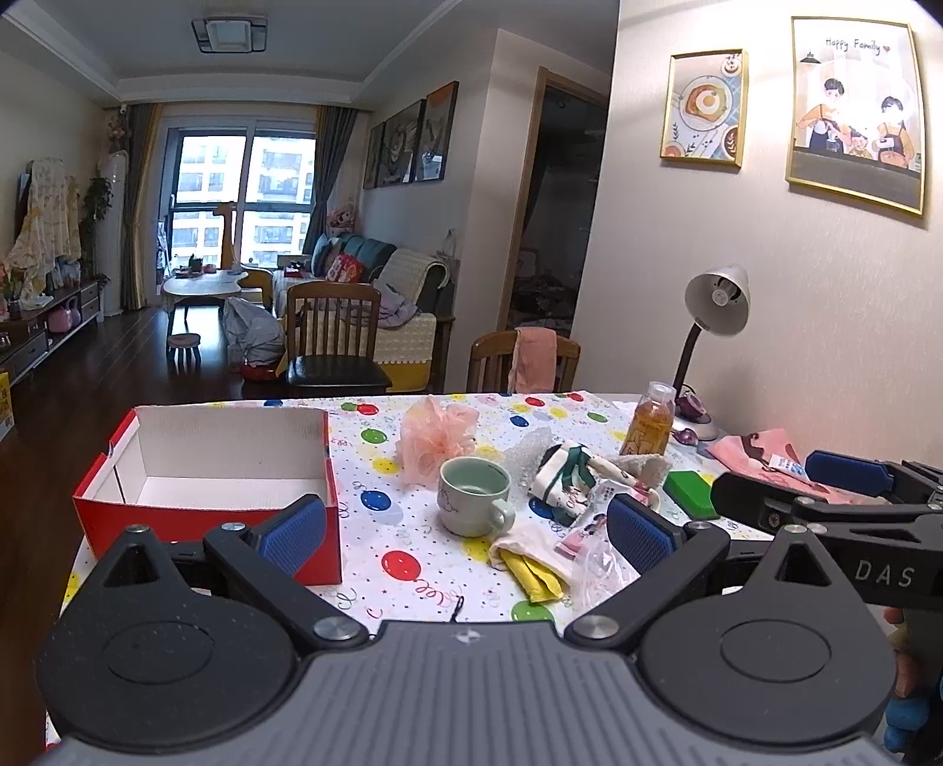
Once the photo is flipped left to right, which side of the frame holds the green sponge block at (x=685, y=488), right or left?
left

Numbering the items starting from the image's left edge, which gets number 1, the pale green ceramic mug or the grey desk lamp?
the pale green ceramic mug

If a cursor that belongs on the green sponge block at (x=685, y=488) sat on the pale green ceramic mug instead, which way would it be off, left or right?
left

Ranked by vertical place in the image, with rank 1 nearest the top edge, which of the green sponge block at (x=685, y=488) or the grey desk lamp has the lower-numbered rank?
the grey desk lamp

With the camera held level facing south, which way from centre lies the grey desk lamp, east or west?
west

